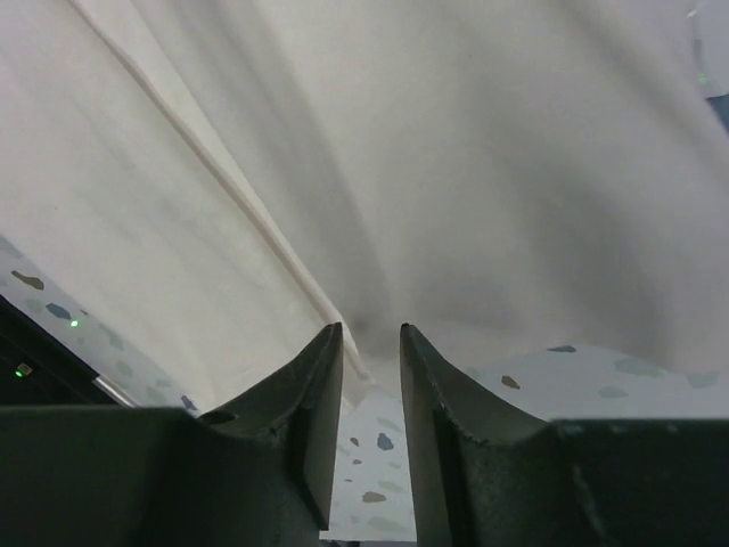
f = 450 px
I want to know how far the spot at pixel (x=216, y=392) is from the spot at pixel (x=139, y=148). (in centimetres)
Estimated: 14.6 centimetres.
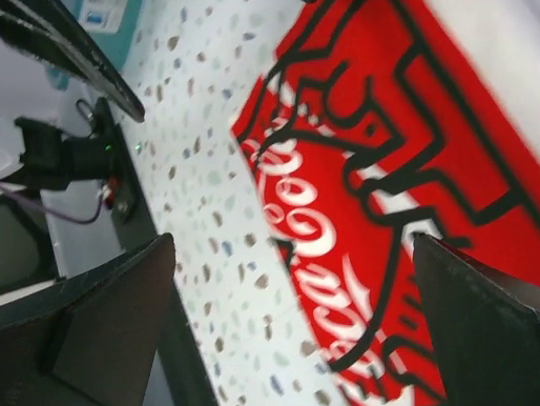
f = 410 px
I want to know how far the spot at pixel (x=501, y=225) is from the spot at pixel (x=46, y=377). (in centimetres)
Estimated: 17.8 centimetres.
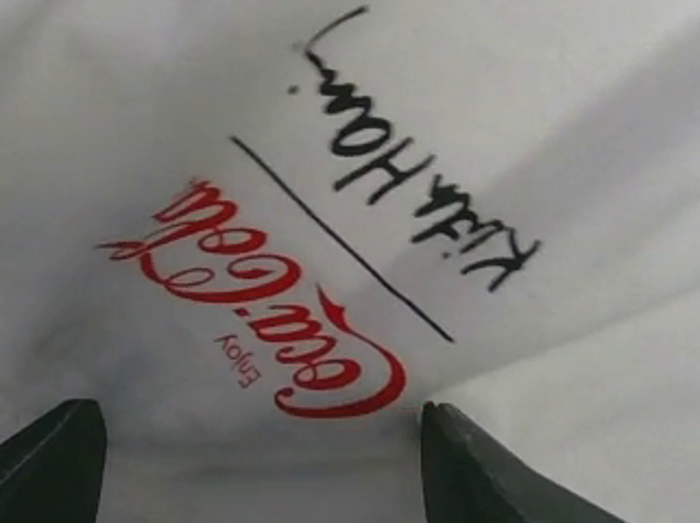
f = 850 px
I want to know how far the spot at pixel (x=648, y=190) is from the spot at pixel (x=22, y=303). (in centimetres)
Estimated: 11.2 centimetres.
